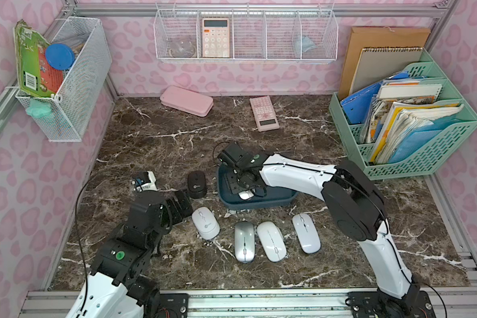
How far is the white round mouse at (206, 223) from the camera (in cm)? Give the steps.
Physical size ≈ 10.2 cm
Edge pixels: (196, 208), (215, 238)
Apparent size = √((215 - 196)² + (238 - 208)²) = 36 px
Focal length ≈ 300 px
Distance = focal length × physical size / apparent size = 300 × 10.2 / 36 = 85.0 cm
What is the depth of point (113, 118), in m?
1.161
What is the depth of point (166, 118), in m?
1.163
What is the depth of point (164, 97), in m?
1.196
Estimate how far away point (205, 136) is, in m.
1.101
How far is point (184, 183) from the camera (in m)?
0.980
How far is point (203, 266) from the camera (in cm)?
81.9
